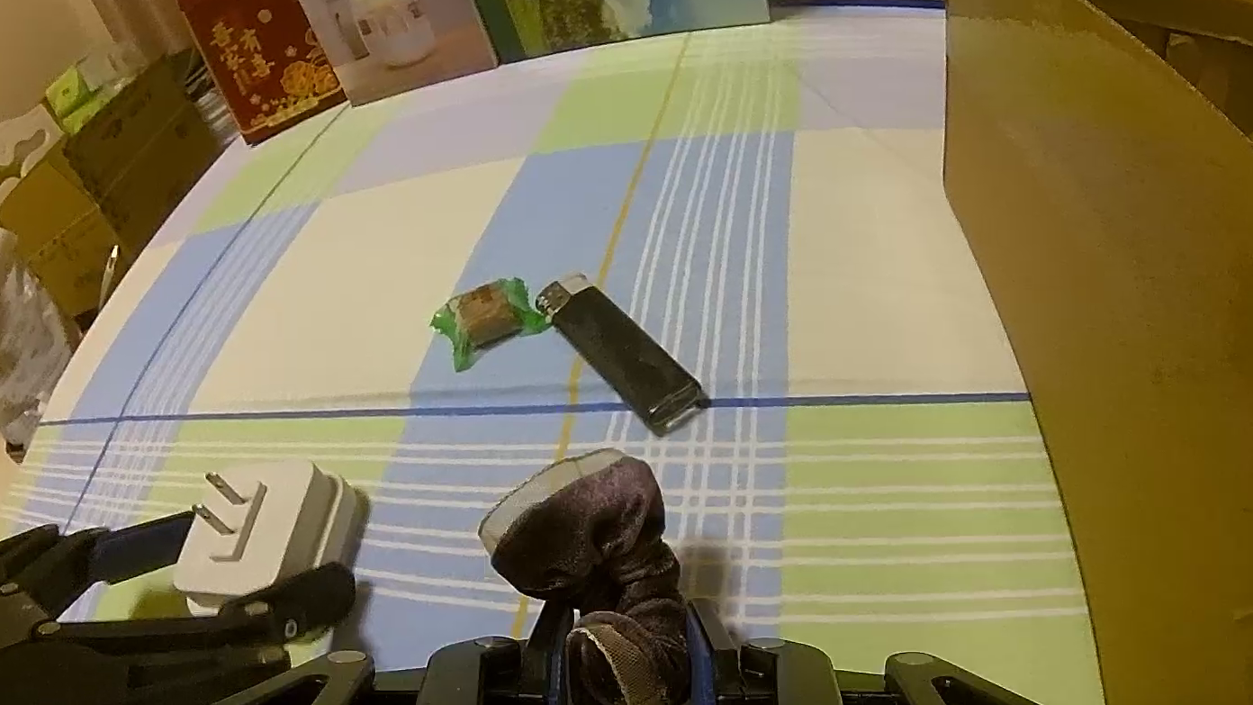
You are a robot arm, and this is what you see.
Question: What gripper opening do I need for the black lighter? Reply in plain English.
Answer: That'd be about 2.2cm.

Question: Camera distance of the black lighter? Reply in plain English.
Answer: 22.8cm.

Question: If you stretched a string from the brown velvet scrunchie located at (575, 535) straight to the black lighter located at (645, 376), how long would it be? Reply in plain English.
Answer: I get 10.6cm.

